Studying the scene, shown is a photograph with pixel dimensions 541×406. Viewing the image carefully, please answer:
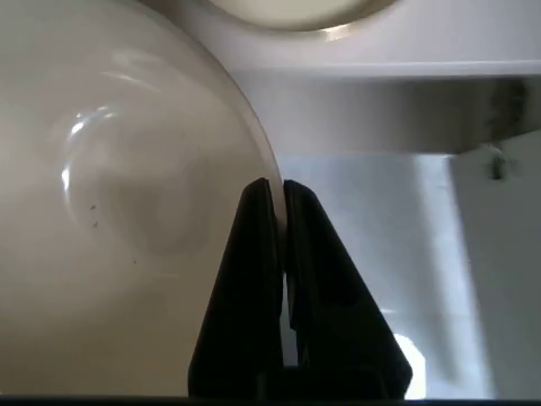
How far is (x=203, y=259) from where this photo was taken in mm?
179

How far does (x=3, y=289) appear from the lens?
16.9 cm

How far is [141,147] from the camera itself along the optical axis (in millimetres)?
177

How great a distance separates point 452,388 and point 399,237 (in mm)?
260

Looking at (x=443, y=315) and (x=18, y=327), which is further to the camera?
(x=443, y=315)

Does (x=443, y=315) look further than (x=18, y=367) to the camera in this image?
Yes

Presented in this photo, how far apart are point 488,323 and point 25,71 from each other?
0.533 meters

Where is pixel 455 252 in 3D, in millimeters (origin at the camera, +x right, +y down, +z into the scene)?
(299, 79, 614)

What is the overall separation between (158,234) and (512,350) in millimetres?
431

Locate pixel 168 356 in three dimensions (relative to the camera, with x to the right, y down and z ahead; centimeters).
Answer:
(-4.6, 6.9, 16.3)

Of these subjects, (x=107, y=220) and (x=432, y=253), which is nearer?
(x=107, y=220)

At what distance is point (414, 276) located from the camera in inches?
24.29

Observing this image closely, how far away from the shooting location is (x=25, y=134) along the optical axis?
170 millimetres

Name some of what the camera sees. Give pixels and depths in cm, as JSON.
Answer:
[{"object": "bowl", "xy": [82, 214], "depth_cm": 18.6}]

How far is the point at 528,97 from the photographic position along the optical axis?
13.74 inches

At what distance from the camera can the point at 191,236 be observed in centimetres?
18.2

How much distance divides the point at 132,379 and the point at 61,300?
5.6 centimetres

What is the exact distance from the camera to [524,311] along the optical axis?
0.387m
